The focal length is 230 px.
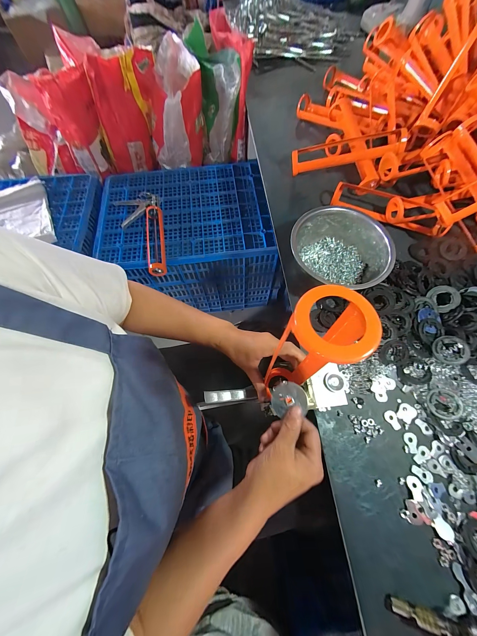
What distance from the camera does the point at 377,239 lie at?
0.46 meters

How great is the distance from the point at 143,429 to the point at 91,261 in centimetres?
23.3

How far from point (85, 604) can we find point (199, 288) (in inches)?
31.59

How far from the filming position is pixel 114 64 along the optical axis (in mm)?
710

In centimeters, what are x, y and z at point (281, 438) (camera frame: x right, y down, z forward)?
(5.2, 14.5, 27.1)

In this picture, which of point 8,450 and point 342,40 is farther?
point 342,40

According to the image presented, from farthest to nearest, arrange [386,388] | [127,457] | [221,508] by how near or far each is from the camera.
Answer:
[386,388], [221,508], [127,457]

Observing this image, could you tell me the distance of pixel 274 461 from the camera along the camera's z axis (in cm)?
25.6

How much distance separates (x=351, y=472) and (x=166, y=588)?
0.28m

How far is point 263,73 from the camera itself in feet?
2.69

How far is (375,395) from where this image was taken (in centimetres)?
38.0

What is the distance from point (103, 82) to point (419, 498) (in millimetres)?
1312

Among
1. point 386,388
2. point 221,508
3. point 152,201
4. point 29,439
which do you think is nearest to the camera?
point 29,439

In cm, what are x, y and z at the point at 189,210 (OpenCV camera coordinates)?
(-18.2, -39.4, 82.8)

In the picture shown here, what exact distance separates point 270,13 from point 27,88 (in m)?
0.92

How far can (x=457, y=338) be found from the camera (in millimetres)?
371

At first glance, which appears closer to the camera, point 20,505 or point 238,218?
point 20,505

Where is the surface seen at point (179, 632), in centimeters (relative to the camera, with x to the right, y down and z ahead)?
(-6.3, 34.0, 24.3)

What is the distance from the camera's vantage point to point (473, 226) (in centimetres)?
52.3

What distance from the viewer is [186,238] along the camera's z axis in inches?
30.21

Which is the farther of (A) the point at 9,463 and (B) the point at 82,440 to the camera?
(B) the point at 82,440

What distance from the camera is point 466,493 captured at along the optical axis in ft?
1.08

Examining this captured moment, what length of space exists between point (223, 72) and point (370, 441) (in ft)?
3.49
